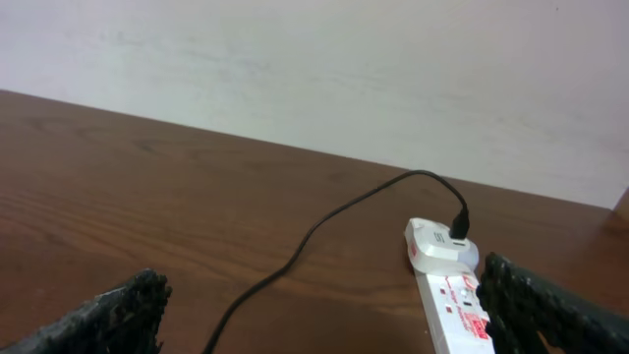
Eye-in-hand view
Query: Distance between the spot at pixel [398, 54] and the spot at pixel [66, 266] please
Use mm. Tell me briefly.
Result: About 536 millimetres, straight-line.
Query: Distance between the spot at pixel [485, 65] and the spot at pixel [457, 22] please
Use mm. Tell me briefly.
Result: About 87 millimetres, straight-line.
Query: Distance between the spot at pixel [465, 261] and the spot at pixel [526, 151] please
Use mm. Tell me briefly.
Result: About 374 millimetres, straight-line.
